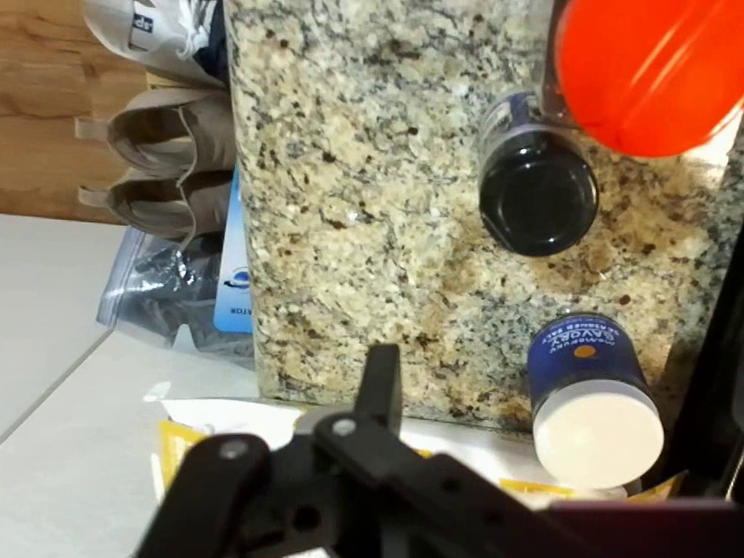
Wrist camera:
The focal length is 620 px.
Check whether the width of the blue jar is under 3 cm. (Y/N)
N.
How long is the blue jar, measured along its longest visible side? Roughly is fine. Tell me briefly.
Looks like 10 cm.
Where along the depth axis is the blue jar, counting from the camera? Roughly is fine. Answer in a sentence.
I'd say 31 cm.
